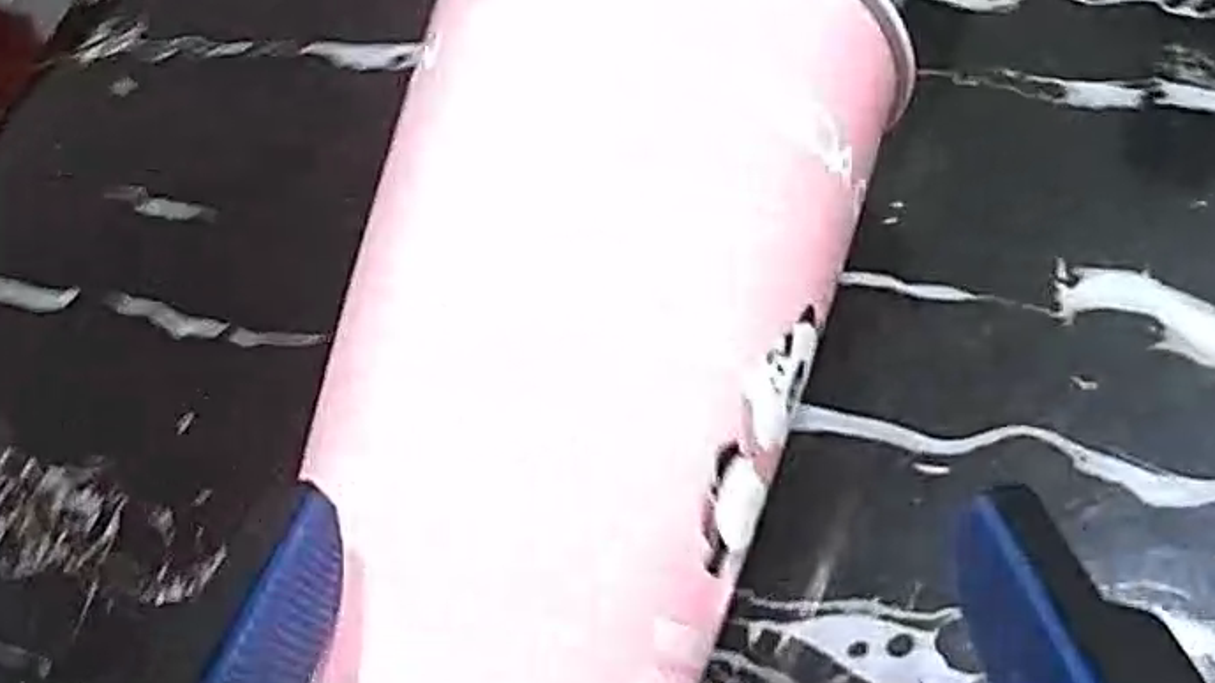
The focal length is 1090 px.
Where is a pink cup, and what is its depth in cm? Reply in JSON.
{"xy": [658, 90], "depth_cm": 13.9}
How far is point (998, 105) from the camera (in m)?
0.227
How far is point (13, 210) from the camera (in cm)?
29.9
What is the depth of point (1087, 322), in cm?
19.5
